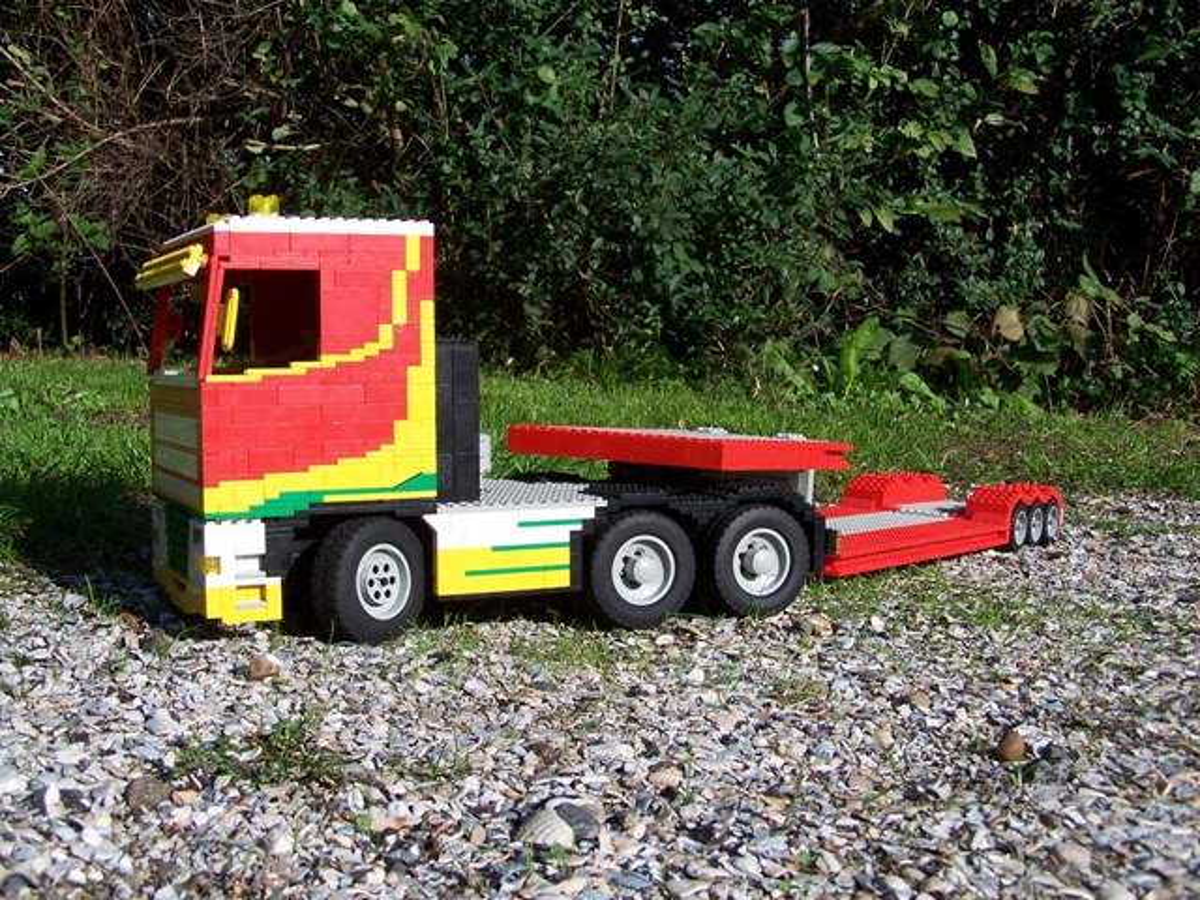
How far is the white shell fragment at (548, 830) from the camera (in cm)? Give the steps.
Edge pixels: (515, 833), (574, 834)
Physical size ≈ 2.0 cm
Size in pixels = √((574 − 515)² + (834 − 833)²) = 59 px
Focal length ≈ 1490 px
Distance = focal length × physical size / size in pixels = 1490 × 2.0 / 59 = 50.5 cm
